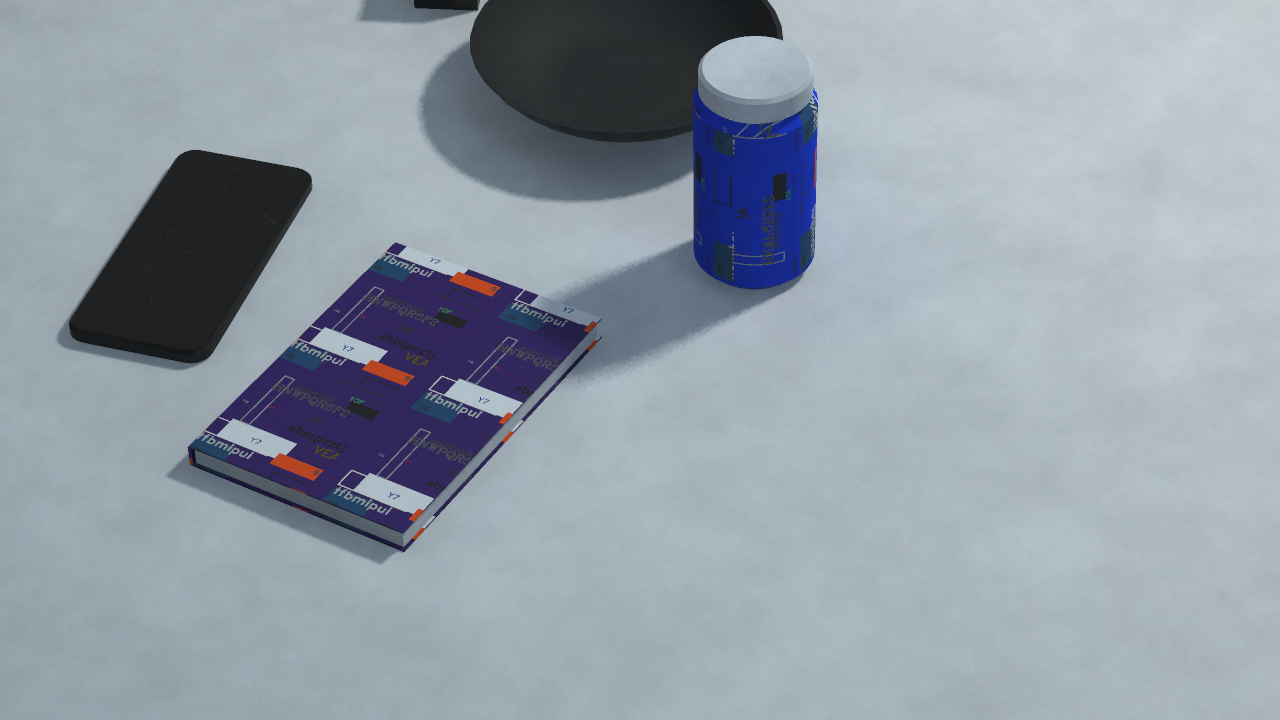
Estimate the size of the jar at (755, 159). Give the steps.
Physical size ~ 12.9 cm
Edge pixels: (755, 36), (755, 288)
Size in pixels = 288 - 36 = 252 px
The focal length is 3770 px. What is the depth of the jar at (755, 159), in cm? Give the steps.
Distance = focal length * physical size / size in pixels = 3770 * 12.9 / 252 = 193.0 cm
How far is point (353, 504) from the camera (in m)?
1.773
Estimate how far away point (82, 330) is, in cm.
188.1
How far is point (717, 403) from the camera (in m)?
1.845
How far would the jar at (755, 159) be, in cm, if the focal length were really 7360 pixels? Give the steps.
Distance = focal length * physical size / size in pixels = 7360 * 12.9 / 252 = 376.8 cm
